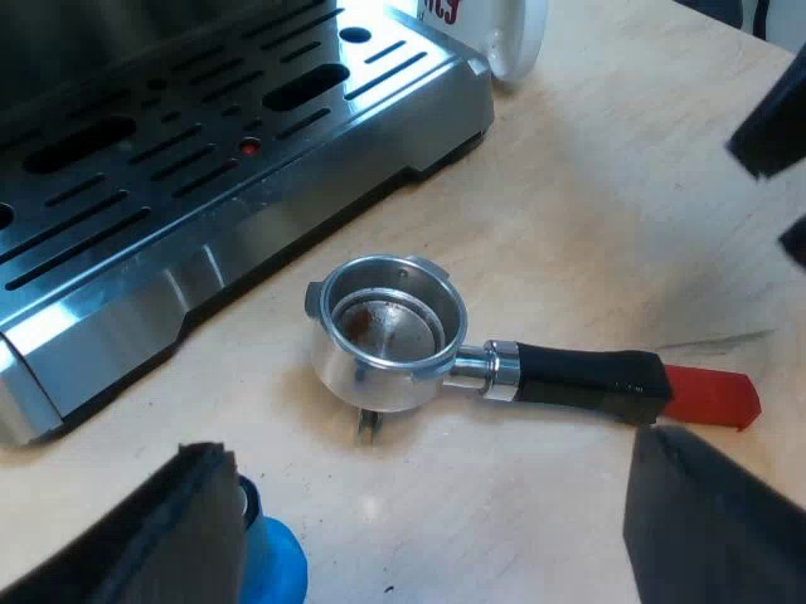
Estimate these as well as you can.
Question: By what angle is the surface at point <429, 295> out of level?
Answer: 71 deg

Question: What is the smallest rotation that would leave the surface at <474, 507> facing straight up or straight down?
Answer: 0 deg

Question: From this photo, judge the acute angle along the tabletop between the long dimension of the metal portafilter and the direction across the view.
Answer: 4 deg

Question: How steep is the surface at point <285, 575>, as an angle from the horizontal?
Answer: 43 deg

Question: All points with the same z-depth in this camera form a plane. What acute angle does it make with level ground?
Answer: 42 deg

